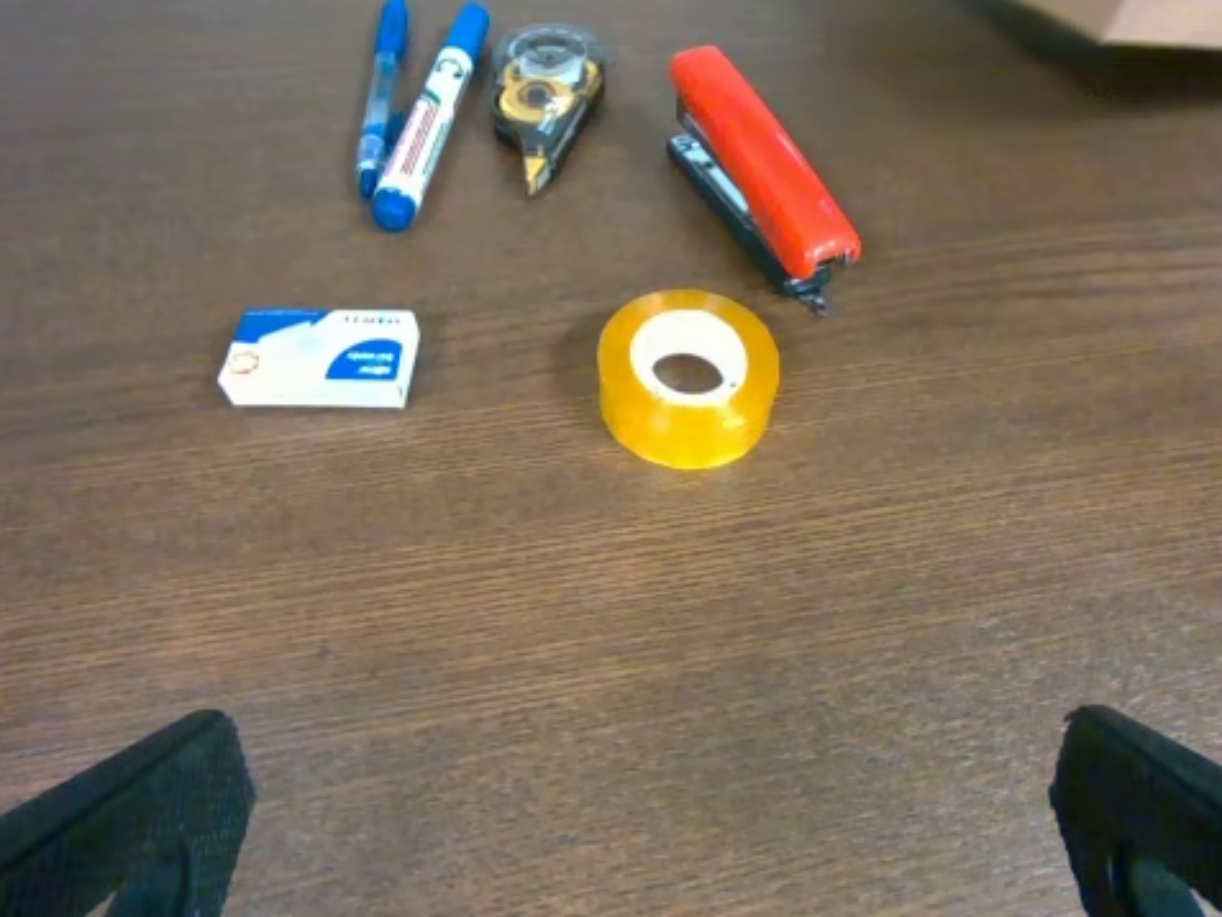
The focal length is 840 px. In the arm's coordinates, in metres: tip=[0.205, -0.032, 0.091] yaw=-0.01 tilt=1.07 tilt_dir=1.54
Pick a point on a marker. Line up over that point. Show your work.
Marker: pixel (408, 175)
Going straight down, the gripper lands at: (641, 889)
Offset right in the image ~ -0.087 m
Offset up in the image ~ 0.222 m
Image right, in the arm's axes = (cos(yaw), sin(yaw)) = (cos(-0.01), sin(-0.01)) = (1.000, -0.010)
Image up, in the arm's axes = (-sin(yaw), cos(yaw)) = (0.010, 1.000)
Move = offset right * image right + offset up * image up = -0.087 * (1.000, -0.010) + 0.222 * (0.010, 1.000) = (-0.085, 0.223) m
Target = tip + move = (0.205, -0.032) + (-0.085, 0.223) = (0.120, 0.191) m
Distance to move = sqrt((-0.085)**2 + 0.223**2) = 0.239 m
Already lined up (within 0.02 m)? 0.239 >= 0.02, so no
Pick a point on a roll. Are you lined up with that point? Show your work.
Roll: pixel (687, 429)
Going straight down, the gripper lands at: (641, 889)
Offset right in the image ~ 0.011 m
Offset up in the image ~ 0.115 m
Image right, in the arm's axes = (cos(yaw), sin(yaw)) = (cos(-0.01), sin(-0.01)) = (1.000, -0.010)
Image up, in the arm's axes = (-sin(yaw), cos(yaw)) = (0.010, 1.000)
Move = offset right * image right + offset up * image up = 0.011 * (1.000, -0.010) + 0.115 * (0.010, 1.000) = (0.012, 0.115) m
Target = tip + move = (0.205, -0.032) + (0.012, 0.115) = (0.217, 0.083) m
Distance to move = sqrt(0.012**2 + 0.115**2) = 0.116 m
Lined up (within 0.02 m)? 0.116 >= 0.02, so no
